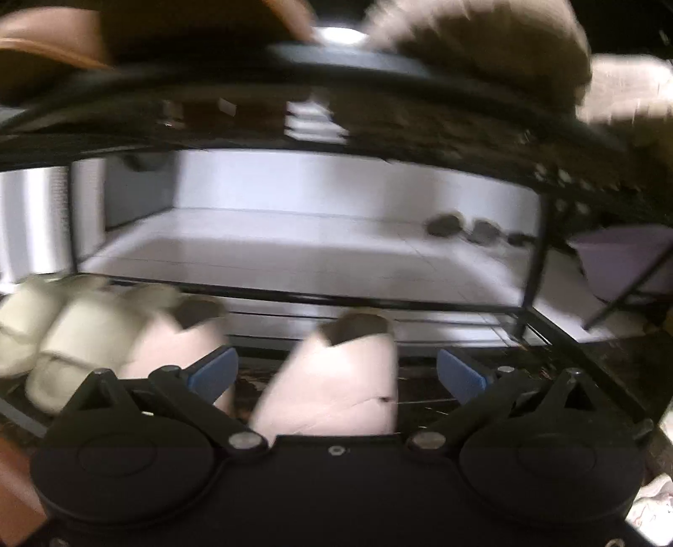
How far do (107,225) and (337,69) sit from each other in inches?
45.16

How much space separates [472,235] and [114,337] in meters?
1.26

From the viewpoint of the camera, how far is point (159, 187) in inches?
48.58

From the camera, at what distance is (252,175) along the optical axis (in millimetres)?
1408

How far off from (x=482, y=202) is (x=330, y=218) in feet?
2.60

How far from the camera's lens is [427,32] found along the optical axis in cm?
7.0

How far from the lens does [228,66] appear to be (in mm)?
82

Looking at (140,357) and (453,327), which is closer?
(140,357)

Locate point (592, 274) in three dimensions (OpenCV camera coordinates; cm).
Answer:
(74.6, -0.4, 69.7)

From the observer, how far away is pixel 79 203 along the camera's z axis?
0.57 m

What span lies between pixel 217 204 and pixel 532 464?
1.58 meters

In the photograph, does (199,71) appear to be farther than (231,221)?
No

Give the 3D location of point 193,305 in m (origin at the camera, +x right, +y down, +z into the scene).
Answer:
(-0.133, 0.027, 0.267)

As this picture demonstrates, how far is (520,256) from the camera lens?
1078 mm

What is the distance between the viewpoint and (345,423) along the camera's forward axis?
0.18 m

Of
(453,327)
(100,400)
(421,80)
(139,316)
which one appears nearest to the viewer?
(100,400)

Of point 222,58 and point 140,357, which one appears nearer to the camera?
point 222,58

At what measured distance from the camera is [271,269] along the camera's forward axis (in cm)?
69.7

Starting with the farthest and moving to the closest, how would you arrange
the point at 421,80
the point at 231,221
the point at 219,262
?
the point at 231,221, the point at 219,262, the point at 421,80

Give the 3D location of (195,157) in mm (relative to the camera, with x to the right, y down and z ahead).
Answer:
(-704, -582, 1361)

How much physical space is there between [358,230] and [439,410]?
3.106ft

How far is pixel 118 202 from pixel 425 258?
43.26 inches

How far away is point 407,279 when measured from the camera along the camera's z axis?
720 millimetres
